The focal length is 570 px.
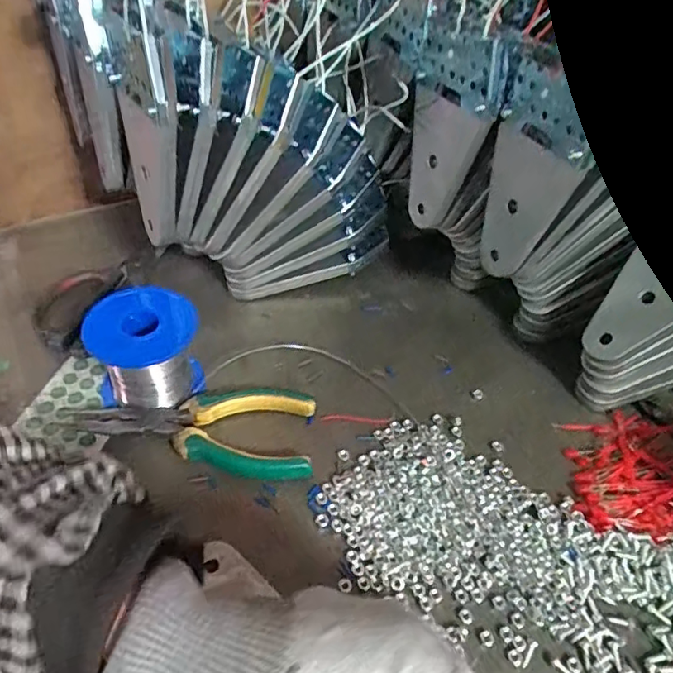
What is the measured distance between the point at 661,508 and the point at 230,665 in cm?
29.5

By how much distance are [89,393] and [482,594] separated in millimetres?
275

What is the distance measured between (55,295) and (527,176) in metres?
0.345

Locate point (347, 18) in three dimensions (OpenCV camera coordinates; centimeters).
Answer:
(0.9, -24.5, 44.3)

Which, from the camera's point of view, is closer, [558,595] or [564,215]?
[558,595]

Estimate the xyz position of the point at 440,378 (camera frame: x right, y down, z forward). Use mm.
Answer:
(76, 31, 422)

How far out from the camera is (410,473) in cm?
35.4

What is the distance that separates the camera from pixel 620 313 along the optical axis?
1.240 feet

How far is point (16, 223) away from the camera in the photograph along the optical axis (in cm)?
49.5

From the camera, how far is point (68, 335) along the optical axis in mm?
399

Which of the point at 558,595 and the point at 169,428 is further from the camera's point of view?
the point at 169,428

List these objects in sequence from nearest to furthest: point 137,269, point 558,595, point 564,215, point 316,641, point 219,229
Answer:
1. point 316,641
2. point 558,595
3. point 564,215
4. point 219,229
5. point 137,269

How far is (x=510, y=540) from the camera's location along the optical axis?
0.332m

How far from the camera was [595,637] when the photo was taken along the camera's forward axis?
0.990ft

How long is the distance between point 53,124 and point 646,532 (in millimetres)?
531

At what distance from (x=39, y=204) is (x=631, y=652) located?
0.535 metres

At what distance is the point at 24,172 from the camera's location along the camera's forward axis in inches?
18.85

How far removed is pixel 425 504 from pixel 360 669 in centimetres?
16.8

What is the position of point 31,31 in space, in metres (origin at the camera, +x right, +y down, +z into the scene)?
(-0.222, -0.222, 0.417)

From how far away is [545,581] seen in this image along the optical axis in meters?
0.319

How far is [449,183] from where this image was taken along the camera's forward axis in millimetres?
392

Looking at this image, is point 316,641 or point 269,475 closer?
point 316,641

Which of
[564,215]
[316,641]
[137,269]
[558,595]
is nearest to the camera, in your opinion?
[316,641]
